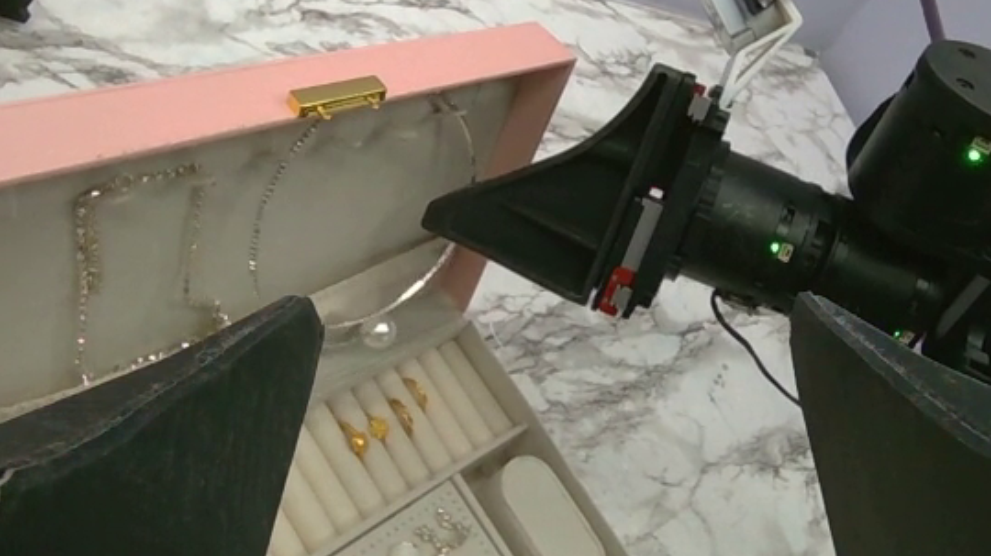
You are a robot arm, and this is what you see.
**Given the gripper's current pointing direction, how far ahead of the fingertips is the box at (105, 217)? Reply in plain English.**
In the gripper's forward direction, the gap from the tips to the box at (105, 217) measures 0.072 m.

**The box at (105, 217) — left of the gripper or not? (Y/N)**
Y

